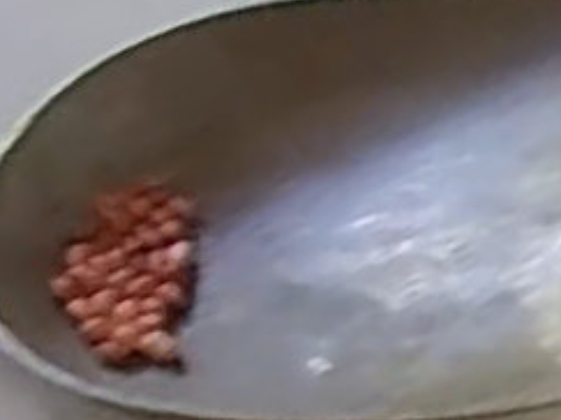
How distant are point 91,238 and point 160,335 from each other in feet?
0.170

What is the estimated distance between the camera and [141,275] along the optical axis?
53.1 cm

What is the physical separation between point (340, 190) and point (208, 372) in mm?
86

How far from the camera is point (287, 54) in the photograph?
0.561 metres

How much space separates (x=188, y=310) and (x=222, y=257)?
27 mm

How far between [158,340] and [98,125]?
0.299 feet

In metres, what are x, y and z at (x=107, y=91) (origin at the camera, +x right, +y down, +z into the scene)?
(-0.065, -0.045, 0.559)

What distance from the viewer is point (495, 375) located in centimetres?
46.6

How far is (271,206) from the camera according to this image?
0.550 meters

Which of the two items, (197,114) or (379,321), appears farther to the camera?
(197,114)

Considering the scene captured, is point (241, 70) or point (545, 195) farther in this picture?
point (241, 70)

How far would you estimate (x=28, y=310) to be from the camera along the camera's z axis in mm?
520

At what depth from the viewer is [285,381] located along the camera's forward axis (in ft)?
1.637

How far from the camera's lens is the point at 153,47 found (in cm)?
56.2

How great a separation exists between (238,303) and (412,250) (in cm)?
6.4

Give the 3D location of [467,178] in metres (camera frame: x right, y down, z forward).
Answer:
(0.065, -0.011, 0.524)

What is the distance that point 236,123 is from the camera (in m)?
0.561

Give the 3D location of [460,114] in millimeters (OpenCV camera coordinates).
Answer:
(64, -34, 541)

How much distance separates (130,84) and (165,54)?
0.017 m

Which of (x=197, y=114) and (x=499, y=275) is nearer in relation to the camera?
(x=499, y=275)

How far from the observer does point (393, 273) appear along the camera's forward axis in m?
0.517
